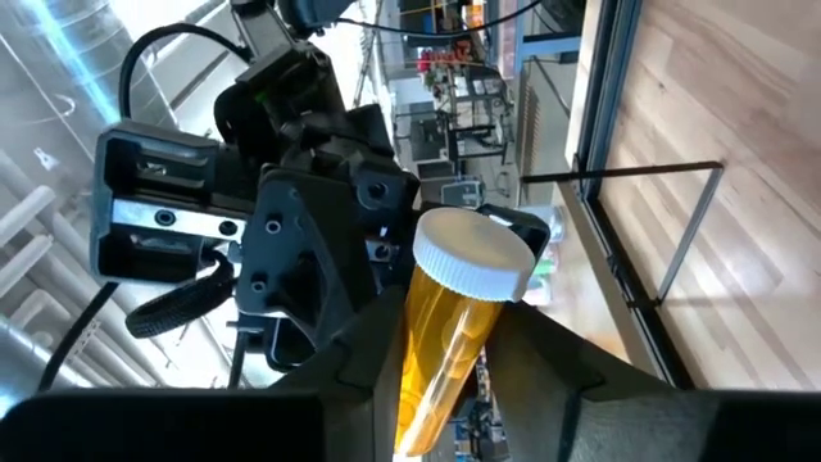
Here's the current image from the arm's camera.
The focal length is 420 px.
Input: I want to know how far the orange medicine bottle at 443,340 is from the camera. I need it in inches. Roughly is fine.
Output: 4 in.
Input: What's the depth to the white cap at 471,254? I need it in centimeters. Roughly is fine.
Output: 8 cm.
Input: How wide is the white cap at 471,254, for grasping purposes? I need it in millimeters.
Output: 25 mm.
